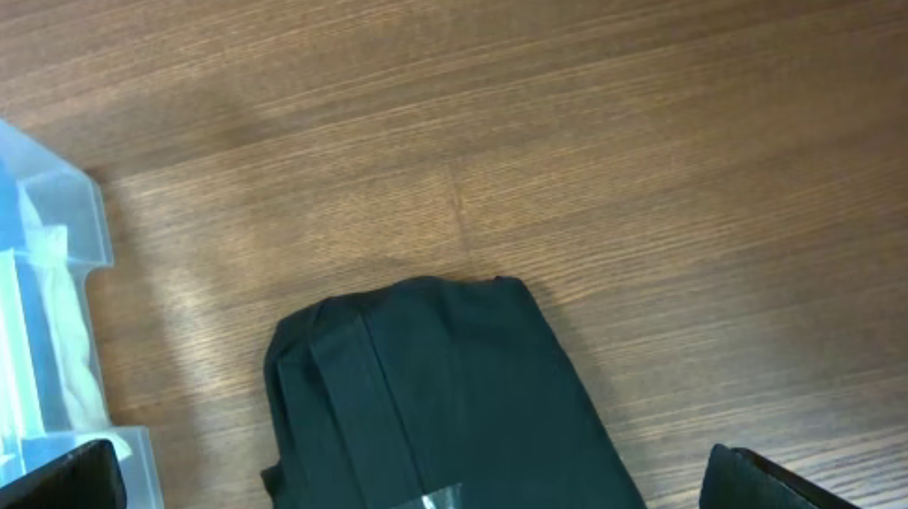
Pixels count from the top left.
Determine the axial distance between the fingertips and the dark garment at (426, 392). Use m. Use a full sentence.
The forward distance from the fingertips along the gripper's pointing direction to the dark garment is 0.183 metres.
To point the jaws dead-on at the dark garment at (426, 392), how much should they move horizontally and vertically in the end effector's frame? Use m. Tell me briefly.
Go 0.002 metres left and 0.125 metres down.
